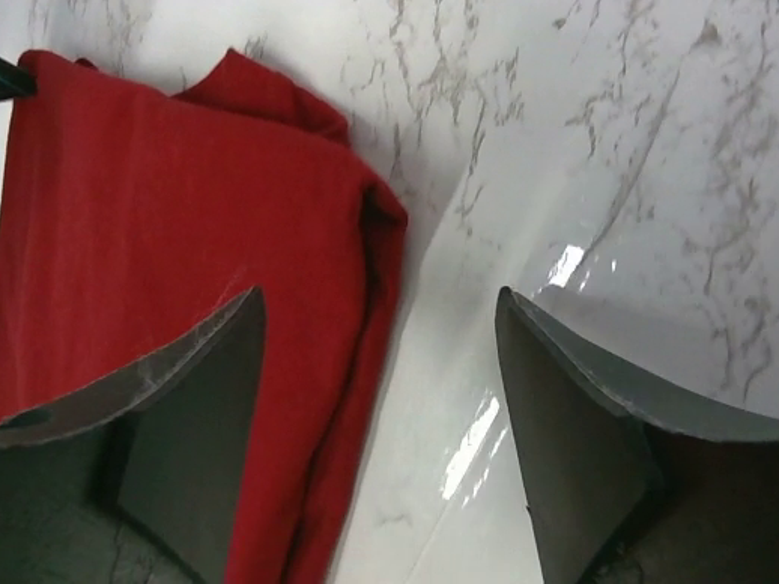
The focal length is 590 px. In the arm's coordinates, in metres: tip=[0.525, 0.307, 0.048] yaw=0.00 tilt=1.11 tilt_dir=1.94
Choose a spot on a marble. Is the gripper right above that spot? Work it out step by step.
Marble: at (594, 57)
Going straight down, the gripper lands at: (438, 304)
Offset right in the image ≈ 0.050 m
Offset up in the image ≈ 0.063 m
Image right, in the arm's axes = (cos(yaw), sin(yaw)) = (cos(0.00), sin(0.00)) = (1.000, 0.000)
Image up, in the arm's axes = (-sin(yaw), cos(yaw)) = (0.000, 1.000)
Move = offset right × image right + offset up × image up = 0.050 × (1.000, 0.000) + 0.063 × (0.000, 1.000) = (0.050, 0.063) m
Goal = tip + move = (0.525, 0.307) + (0.050, 0.063) = (0.575, 0.370) m
Distance to move = √(0.050² + 0.063²) = 0.080 m
Lined up (within 0.02 m)? 0.080 ≥ 0.02, so no
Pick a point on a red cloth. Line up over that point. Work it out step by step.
Red cloth: at (154, 206)
Going straight down, the gripper lands at: (438, 304)
Offset right in the image ≈ -0.115 m
Offset up in the image ≈ 0.038 m
Image right, in the arm's axes = (cos(yaw), sin(yaw)) = (cos(0.00), sin(0.00)) = (1.000, 0.000)
Image up, in the arm's axes = (-sin(yaw), cos(yaw)) = (0.000, 1.000)
Move = offset right × image right + offset up × image up = -0.115 × (1.000, 0.000) + 0.038 × (0.000, 1.000) = (-0.115, 0.038) m
Goal = tip + move = (0.525, 0.307) + (-0.115, 0.038) = (0.410, 0.345) m
Distance to move = √((-0.115)² + 0.038²) = 0.121 m
Lined up to begin with (within 0.02 m)? 0.121 ≥ 0.02, so no
